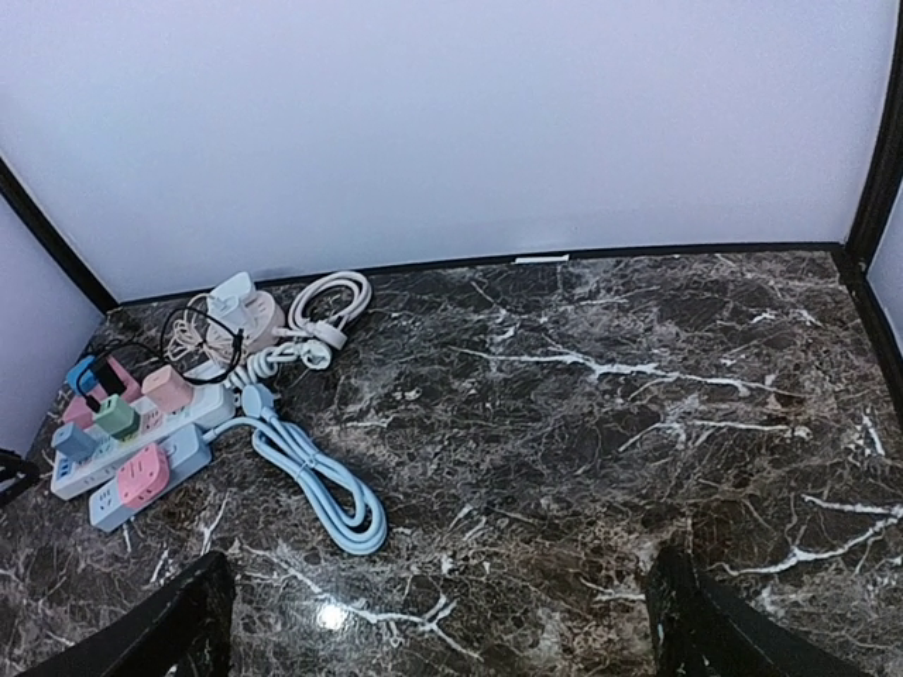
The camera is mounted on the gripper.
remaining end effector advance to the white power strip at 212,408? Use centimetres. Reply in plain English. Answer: 32.6 cm along the approach axis.
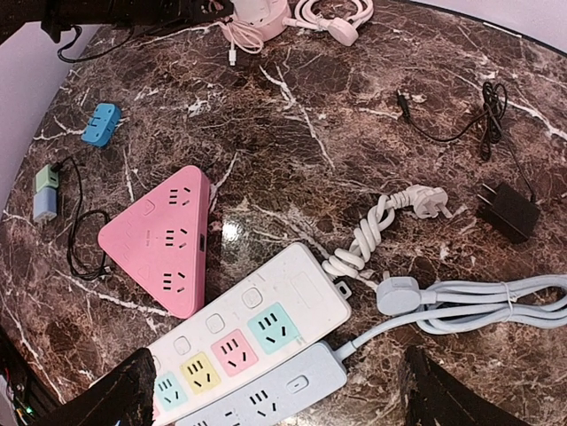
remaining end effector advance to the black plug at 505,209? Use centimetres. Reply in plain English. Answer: 13.5 cm along the approach axis.
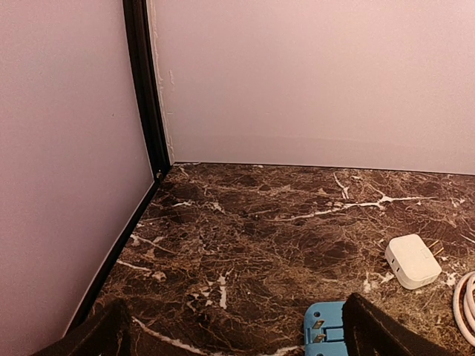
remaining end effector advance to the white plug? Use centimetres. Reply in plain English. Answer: 9.1 cm along the approach axis.
